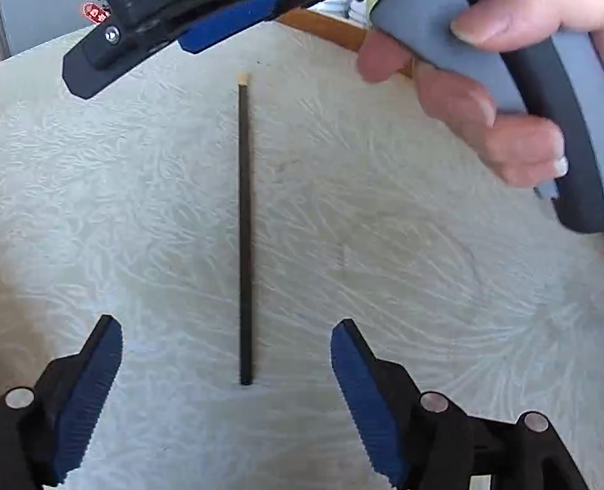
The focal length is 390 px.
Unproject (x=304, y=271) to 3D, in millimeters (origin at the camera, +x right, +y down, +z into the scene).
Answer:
(1, 13, 188)

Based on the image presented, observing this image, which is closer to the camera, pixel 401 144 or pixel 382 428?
pixel 382 428

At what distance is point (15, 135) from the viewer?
0.749ft

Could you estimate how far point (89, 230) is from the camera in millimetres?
183

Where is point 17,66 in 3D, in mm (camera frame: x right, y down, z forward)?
(-306, -200, 306)

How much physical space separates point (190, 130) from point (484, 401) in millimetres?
242

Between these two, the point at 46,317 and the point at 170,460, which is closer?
the point at 170,460

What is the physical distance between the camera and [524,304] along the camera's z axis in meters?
0.192

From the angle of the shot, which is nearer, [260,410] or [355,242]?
[260,410]

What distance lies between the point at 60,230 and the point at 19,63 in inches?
11.76

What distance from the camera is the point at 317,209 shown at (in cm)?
21.6

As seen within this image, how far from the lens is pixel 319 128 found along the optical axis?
26.9 centimetres

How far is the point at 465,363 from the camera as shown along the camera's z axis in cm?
16.6

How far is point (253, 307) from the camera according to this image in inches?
6.73

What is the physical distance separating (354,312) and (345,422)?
0.052m

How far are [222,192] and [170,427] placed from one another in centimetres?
13.2

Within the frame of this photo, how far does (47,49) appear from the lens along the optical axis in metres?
0.336
